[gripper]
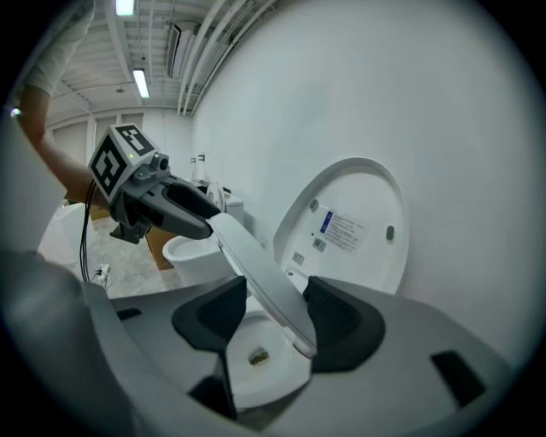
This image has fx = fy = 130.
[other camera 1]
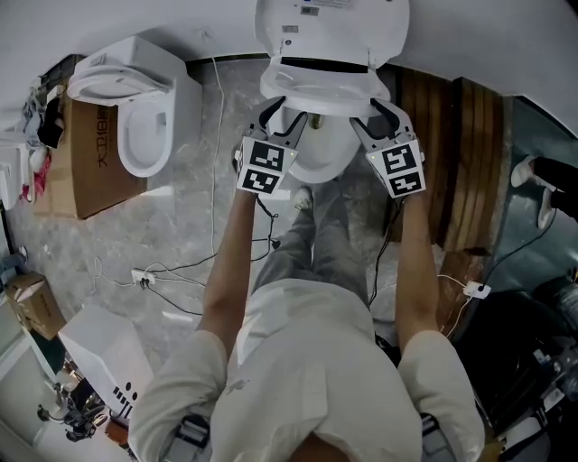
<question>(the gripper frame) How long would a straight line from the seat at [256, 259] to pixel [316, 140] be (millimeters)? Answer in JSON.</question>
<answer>{"value_mm": 533}</answer>
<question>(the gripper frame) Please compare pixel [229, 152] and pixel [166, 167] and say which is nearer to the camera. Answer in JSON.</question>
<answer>{"value": "pixel [166, 167]"}</answer>
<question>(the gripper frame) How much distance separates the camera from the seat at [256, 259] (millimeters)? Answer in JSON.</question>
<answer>{"value_mm": 99}</answer>
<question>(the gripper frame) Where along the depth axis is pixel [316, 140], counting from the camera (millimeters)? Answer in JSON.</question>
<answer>{"value_mm": 470}</answer>
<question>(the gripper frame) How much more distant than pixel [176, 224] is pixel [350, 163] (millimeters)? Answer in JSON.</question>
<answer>{"value_mm": 221}</answer>
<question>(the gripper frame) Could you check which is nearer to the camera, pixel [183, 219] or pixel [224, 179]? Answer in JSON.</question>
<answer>{"value": "pixel [183, 219]"}</answer>
